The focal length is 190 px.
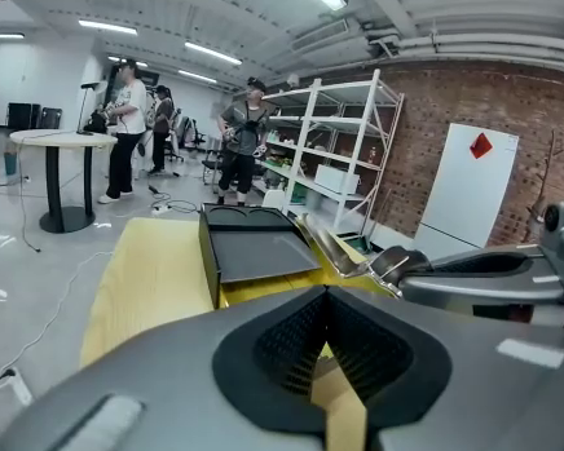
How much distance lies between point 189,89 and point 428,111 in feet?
46.855

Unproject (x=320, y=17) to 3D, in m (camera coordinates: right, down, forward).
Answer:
(0.624, -5.053, 3.122)

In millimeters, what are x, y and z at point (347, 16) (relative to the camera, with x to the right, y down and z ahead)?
(1471, -5809, 3360)

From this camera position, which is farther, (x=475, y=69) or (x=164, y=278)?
(x=475, y=69)

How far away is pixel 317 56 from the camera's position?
5.417m

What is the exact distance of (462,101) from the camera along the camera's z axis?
8.865ft

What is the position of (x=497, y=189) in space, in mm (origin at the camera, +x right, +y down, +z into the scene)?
(3195, -432, 1791)

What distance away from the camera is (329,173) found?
4810mm

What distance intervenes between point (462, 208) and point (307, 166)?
5666mm

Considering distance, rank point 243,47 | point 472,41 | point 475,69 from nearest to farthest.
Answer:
1. point 472,41
2. point 475,69
3. point 243,47

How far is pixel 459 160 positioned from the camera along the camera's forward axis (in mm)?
2226

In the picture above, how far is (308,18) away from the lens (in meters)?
4.112

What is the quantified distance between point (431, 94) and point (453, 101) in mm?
637

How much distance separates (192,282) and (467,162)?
374.7cm

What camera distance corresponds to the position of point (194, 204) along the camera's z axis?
5790 mm

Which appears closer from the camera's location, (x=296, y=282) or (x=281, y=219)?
(x=296, y=282)

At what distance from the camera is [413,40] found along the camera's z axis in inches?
104.93

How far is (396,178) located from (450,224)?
2.383 m

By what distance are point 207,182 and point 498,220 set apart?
375.60 inches

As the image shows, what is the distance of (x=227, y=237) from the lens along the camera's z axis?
0.841 meters

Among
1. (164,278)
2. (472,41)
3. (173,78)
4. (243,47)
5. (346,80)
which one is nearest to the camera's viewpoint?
(164,278)

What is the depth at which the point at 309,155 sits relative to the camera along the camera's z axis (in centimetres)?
705.1

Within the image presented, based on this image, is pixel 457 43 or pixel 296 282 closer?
pixel 296 282
